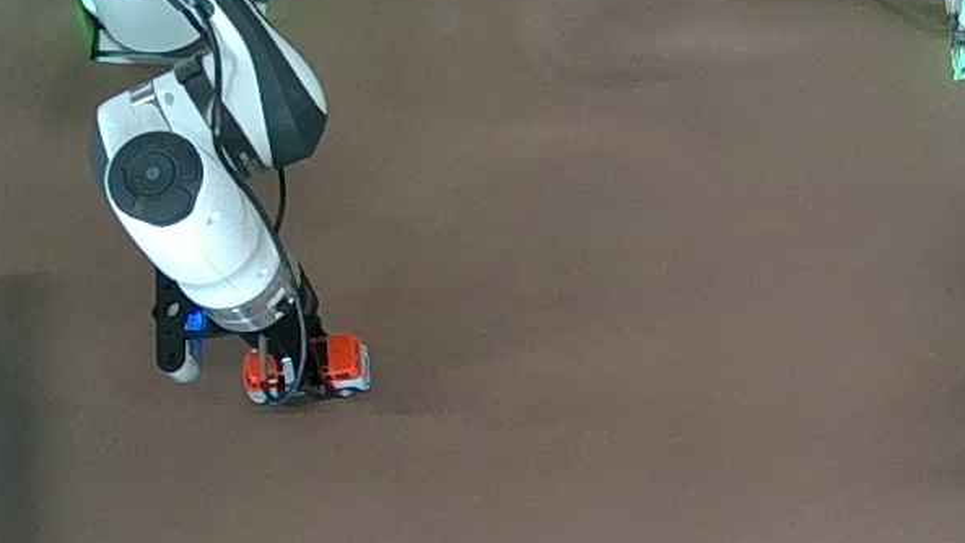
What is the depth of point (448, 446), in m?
1.10
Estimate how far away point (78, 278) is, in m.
1.16
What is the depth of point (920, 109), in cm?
122.7
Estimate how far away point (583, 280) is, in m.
1.16
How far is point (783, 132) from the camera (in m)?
1.21
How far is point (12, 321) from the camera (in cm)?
114.9
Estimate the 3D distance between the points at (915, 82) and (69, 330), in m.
0.99
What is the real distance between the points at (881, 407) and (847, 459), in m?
0.07
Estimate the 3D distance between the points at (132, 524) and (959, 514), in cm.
83.9
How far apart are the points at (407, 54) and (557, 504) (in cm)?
58.0
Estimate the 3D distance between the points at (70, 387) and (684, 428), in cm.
65.1
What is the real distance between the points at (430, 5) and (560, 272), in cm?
38.7
